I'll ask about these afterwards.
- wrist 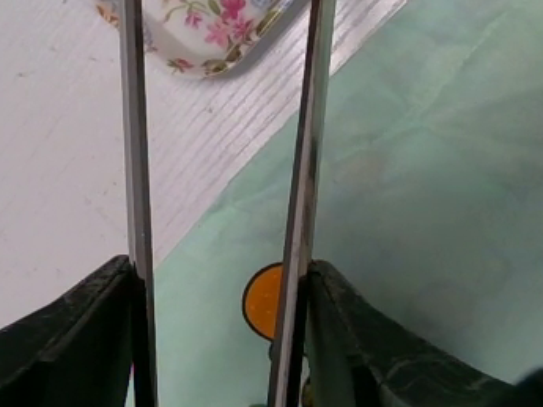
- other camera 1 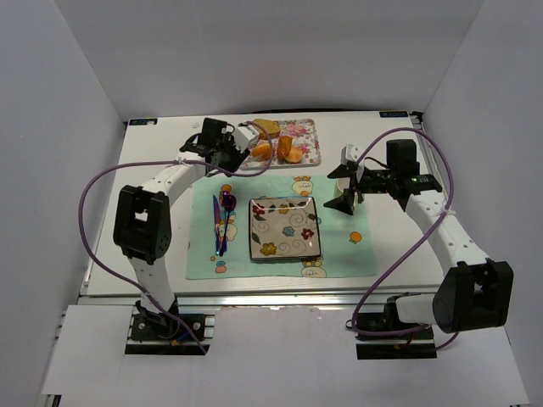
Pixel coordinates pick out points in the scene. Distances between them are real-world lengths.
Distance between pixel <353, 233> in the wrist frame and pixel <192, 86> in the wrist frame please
Approximately 8.5 cm.
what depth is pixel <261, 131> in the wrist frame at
Around 23.9 cm.
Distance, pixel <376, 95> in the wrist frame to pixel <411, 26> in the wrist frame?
About 2.7 cm, straight-line.
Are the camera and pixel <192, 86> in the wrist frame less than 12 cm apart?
no
